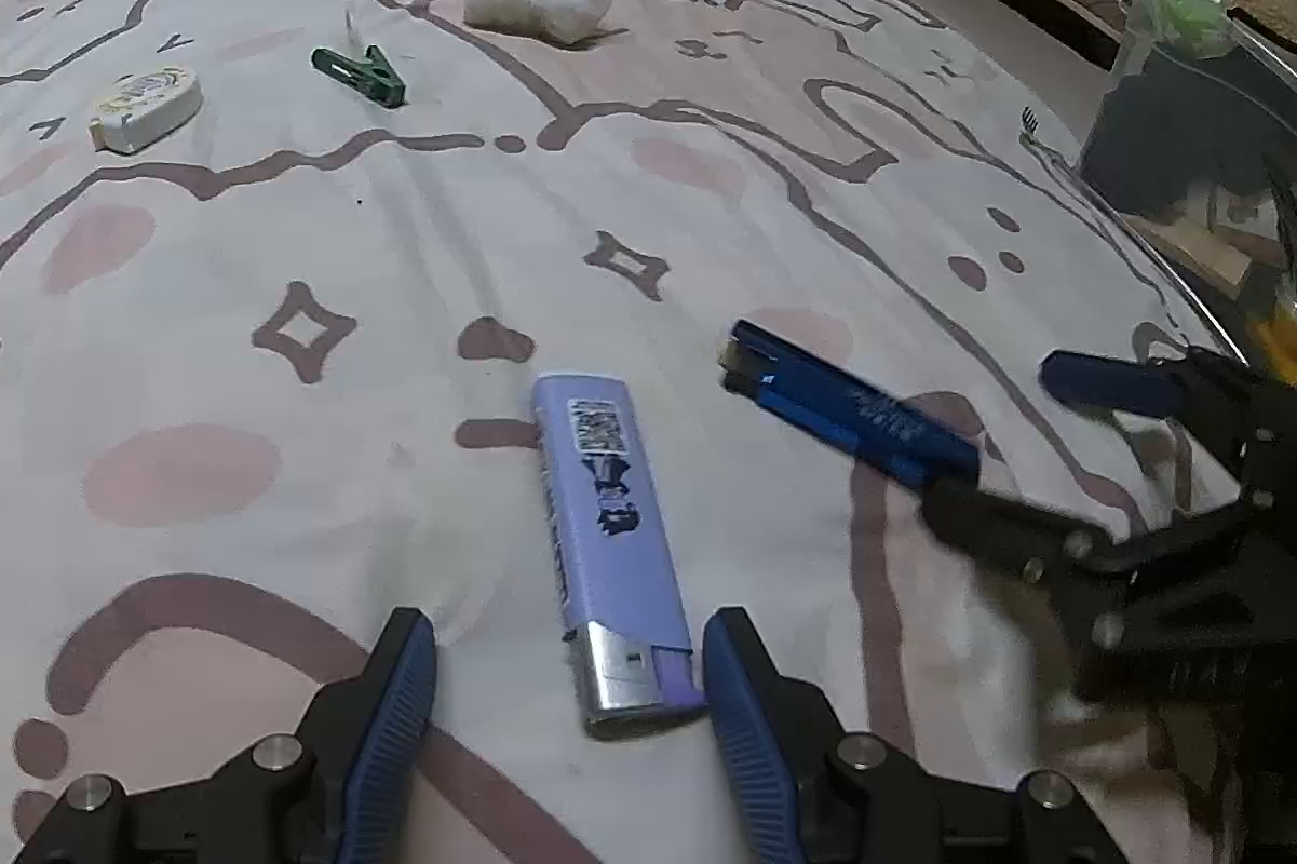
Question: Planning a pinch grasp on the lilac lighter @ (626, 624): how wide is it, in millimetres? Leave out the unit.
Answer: 22

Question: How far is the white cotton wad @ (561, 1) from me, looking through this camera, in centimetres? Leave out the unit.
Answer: 28.9

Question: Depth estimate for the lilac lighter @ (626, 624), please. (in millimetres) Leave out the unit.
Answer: 119

